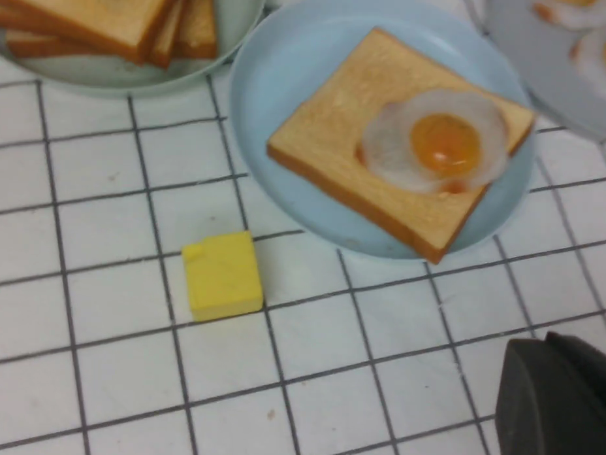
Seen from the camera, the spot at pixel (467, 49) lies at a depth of 39 cm.
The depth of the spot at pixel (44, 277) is 31 cm.
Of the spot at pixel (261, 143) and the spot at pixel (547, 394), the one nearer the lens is the spot at pixel (547, 394).
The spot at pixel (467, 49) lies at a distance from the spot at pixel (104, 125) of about 24 cm.
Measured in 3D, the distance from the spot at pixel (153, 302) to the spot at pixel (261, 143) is 11 cm.
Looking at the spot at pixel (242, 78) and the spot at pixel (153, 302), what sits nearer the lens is the spot at pixel (153, 302).
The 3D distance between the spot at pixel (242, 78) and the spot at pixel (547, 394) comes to 30 cm.
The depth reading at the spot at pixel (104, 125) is 35 cm.
